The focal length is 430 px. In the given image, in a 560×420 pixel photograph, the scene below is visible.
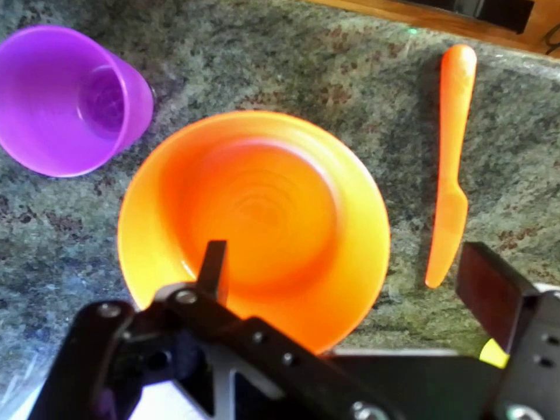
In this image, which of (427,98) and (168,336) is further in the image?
(427,98)

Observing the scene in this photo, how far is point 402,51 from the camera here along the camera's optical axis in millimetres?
293

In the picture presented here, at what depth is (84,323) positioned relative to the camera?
0.100 metres

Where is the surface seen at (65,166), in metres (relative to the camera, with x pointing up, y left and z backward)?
(0.024, 0.120, -0.234)

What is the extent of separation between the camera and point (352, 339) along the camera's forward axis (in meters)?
0.345

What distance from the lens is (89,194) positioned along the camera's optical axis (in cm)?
31.5

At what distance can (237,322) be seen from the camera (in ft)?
0.320

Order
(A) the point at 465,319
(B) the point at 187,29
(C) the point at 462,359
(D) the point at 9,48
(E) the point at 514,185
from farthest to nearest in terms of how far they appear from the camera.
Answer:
1. (A) the point at 465,319
2. (E) the point at 514,185
3. (B) the point at 187,29
4. (D) the point at 9,48
5. (C) the point at 462,359

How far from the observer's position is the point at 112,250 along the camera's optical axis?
12.80 inches

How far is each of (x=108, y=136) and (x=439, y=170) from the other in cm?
23.6

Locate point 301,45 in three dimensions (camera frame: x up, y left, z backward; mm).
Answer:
(111, -14, -291)

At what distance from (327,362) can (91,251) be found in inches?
11.31

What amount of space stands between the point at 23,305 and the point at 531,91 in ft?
1.348

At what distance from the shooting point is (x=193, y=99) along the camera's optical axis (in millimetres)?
299

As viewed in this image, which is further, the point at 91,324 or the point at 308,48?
the point at 308,48

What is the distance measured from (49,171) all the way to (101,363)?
17.2cm

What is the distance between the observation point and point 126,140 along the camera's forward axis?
9.34 inches

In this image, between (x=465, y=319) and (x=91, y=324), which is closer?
(x=91, y=324)

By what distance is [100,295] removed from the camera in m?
0.335

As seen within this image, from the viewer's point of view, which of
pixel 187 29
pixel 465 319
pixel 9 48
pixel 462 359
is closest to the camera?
pixel 462 359

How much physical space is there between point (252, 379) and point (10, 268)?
0.320 meters

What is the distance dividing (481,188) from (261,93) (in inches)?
6.78

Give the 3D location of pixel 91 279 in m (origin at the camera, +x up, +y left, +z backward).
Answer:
(-0.055, 0.149, -0.331)
